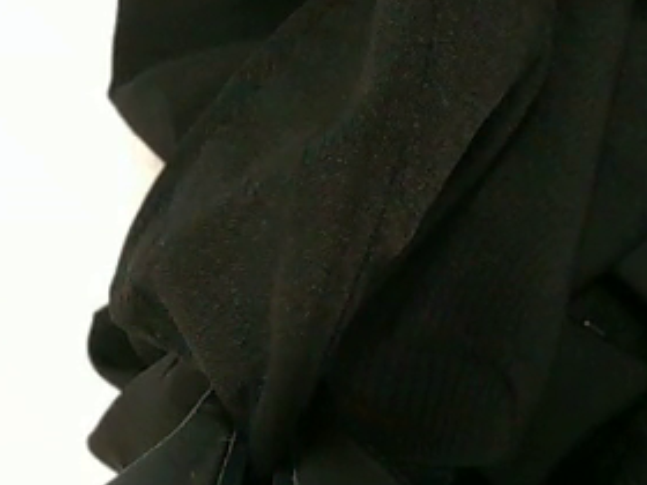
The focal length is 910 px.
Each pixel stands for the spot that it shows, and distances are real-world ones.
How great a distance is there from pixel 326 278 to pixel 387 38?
0.040 m

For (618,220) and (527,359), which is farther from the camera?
(618,220)

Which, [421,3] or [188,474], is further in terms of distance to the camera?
[421,3]

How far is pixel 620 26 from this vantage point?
0.167 meters

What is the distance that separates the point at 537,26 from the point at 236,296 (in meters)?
0.067

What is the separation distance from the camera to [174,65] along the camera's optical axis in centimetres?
20.9

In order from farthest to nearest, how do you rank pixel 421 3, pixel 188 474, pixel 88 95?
pixel 88 95
pixel 421 3
pixel 188 474

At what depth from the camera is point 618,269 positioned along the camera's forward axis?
0.606 ft

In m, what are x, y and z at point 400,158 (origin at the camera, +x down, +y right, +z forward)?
(-0.012, 0.011, 0.129)

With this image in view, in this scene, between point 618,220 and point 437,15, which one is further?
point 618,220

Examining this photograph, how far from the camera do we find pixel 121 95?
0.220 meters

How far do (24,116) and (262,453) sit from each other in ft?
0.649

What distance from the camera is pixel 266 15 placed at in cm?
20.2

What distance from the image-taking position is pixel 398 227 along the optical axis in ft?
0.417

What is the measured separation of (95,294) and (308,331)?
0.164 meters

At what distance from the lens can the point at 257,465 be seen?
0.337 feet

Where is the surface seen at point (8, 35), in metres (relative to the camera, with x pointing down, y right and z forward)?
(-0.063, -0.096, 0.274)

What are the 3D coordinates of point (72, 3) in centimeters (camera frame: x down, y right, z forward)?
(-7.1, -7.5, 27.0)

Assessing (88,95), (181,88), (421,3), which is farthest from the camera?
(88,95)

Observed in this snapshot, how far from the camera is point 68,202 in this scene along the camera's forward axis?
0.268 metres

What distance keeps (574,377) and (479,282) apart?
5.0 centimetres

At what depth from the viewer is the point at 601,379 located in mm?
189

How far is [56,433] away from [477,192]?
0.168 m
